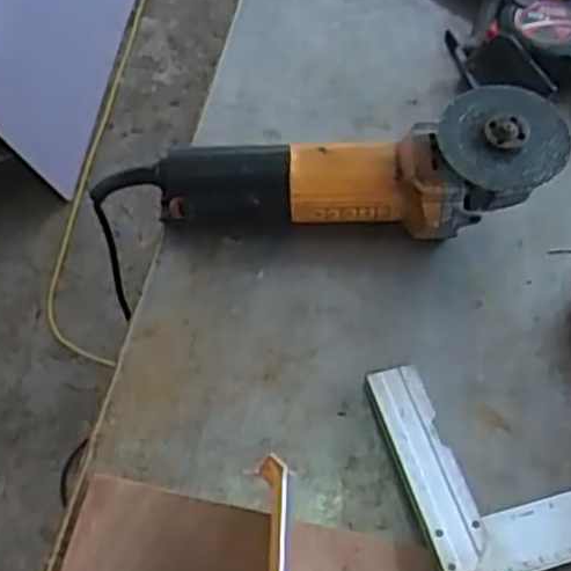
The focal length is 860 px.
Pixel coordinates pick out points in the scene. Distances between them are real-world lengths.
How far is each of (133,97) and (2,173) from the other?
0.35m

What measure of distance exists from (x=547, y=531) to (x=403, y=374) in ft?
0.43

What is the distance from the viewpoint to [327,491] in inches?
21.42

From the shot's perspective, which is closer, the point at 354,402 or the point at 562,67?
the point at 354,402

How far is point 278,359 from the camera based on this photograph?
0.59 meters

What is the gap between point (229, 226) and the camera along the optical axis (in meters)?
0.63

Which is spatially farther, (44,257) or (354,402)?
(44,257)

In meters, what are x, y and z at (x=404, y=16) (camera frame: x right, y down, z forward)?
(0.106, -0.239, 0.754)

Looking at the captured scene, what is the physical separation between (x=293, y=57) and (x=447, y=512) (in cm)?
40.5

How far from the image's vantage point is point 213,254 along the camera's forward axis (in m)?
0.63

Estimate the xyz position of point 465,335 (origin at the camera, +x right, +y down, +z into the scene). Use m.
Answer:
(0.127, 0.035, 0.604)

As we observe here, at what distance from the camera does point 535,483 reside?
553 mm

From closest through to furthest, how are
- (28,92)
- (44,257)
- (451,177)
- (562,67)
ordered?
(451,177), (562,67), (44,257), (28,92)

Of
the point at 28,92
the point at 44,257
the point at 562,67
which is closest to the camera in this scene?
the point at 562,67

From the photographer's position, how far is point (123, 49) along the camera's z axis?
1.69 metres

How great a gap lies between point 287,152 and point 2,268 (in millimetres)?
976

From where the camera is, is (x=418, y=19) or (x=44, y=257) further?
(x=44, y=257)

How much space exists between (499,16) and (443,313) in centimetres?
27.3

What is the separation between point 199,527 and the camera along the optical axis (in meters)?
0.51

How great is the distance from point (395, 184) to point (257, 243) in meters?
0.11

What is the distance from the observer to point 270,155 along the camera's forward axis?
1.967 ft

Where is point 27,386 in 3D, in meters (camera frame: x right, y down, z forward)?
(-0.404, 0.157, 1.355)

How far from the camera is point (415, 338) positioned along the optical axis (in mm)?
602
